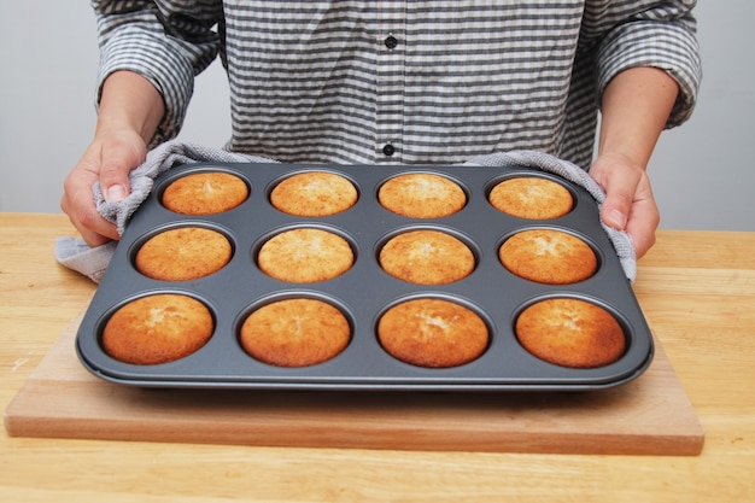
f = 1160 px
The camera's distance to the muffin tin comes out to 74.1 centimetres.
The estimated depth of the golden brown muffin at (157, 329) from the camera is 70.6 centimetres.
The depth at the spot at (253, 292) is 73.8 centimetres.
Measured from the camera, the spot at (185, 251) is 77.7 centimetres away.
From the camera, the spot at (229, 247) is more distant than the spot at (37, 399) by 10.3 centimetres.
